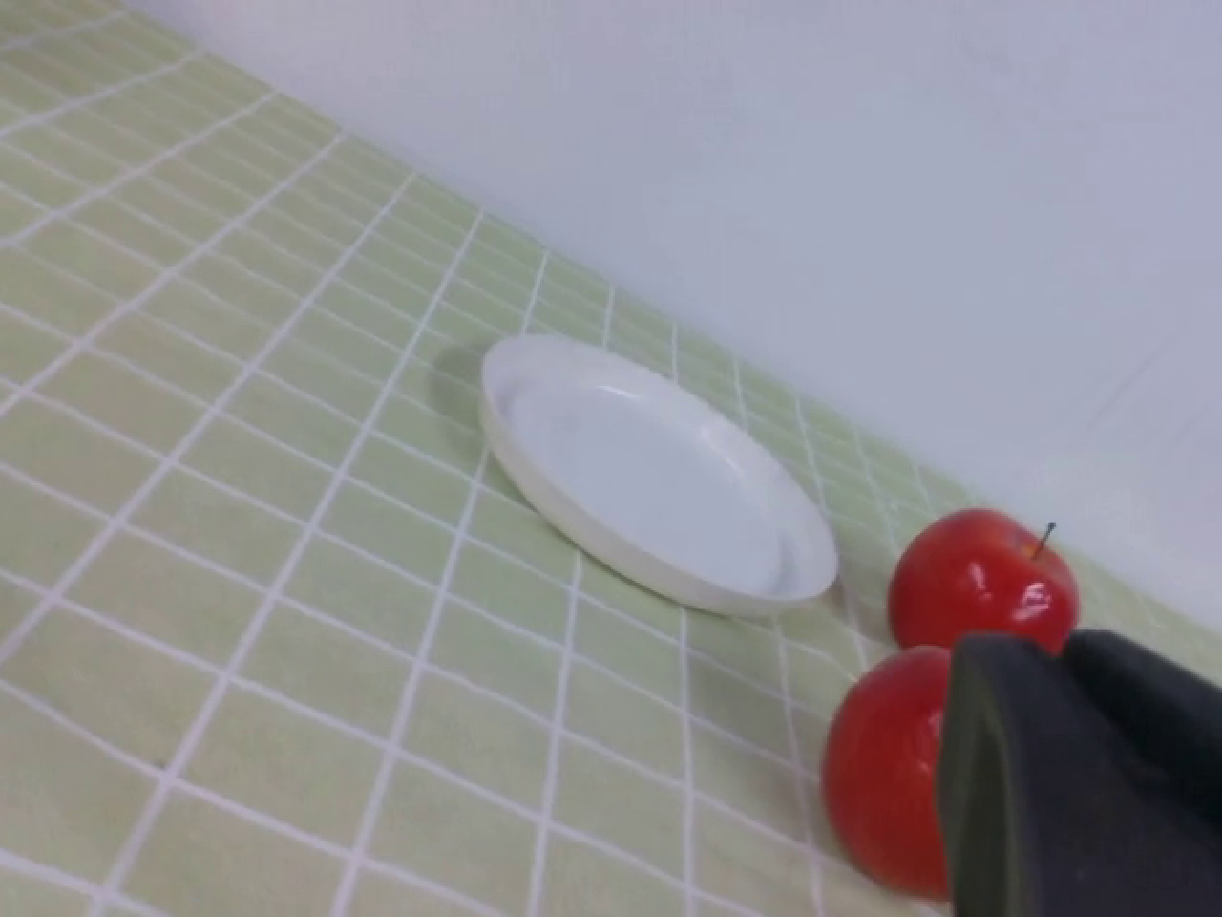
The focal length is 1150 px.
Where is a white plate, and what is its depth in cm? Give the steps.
Pixel: (621, 457)
Endpoints: (482, 375), (825, 589)
Size in the image = sqrt((825 - 482)**2 + (589 - 375)**2) = 404 px
Real size ~ 19.2 cm
Distance = focal length * real size / size in the image = 1150 * 19.2 / 404 = 54.7 cm
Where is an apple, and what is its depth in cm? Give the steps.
Pixel: (978, 572)
Endpoints: (893, 575), (1076, 584)
Size in the image = sqrt((1076 - 893)**2 + (584 - 575)**2) = 183 px
Real size ~ 8.2 cm
Distance = focal length * real size / size in the image = 1150 * 8.2 / 183 = 51.5 cm
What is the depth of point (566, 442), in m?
0.57
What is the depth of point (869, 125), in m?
0.78
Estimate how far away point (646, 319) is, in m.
0.81
